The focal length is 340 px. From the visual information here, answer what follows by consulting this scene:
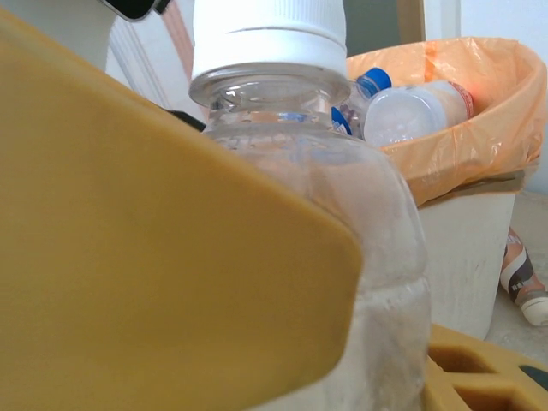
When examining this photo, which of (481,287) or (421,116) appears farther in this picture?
(481,287)

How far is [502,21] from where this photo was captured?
48.6cm

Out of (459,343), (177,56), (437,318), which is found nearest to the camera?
(459,343)

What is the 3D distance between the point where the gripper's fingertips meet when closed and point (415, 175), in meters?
0.147

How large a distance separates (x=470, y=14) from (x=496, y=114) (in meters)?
0.435

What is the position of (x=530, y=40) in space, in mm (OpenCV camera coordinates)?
(363, -229, 471)

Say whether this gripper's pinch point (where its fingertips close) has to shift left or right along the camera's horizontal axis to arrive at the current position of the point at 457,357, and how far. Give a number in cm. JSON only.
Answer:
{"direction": "right", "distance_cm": 3.5}

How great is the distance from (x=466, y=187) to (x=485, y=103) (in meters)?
0.160

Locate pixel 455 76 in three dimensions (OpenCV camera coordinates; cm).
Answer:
(19.3, -13.4, 35.3)

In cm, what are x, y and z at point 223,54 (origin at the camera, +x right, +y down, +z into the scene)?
(-1.1, -3.3, 7.4)

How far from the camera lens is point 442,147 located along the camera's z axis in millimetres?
197

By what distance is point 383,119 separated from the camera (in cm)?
22.1

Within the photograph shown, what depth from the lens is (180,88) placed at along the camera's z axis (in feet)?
2.080

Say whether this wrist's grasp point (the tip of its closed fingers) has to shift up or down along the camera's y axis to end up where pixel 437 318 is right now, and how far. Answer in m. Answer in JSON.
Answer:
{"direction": "down", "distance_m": 0.070}

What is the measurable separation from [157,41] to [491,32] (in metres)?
0.537

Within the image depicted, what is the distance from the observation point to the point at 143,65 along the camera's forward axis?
588 mm

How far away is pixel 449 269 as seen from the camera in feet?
0.883

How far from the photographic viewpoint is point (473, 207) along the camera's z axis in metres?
0.239

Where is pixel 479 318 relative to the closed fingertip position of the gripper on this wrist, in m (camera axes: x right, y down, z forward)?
(0.214, 0.084, 0.251)

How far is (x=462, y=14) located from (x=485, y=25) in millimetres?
40

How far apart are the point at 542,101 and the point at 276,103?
0.210 meters

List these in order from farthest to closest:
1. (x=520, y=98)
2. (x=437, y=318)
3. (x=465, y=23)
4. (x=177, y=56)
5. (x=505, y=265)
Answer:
(x=177, y=56)
(x=465, y=23)
(x=505, y=265)
(x=437, y=318)
(x=520, y=98)

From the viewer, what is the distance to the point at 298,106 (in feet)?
0.252

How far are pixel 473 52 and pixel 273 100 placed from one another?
0.340 meters

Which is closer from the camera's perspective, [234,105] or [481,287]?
[234,105]

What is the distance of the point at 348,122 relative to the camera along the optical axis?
29.3 cm

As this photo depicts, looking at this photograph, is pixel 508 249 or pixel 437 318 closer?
pixel 437 318
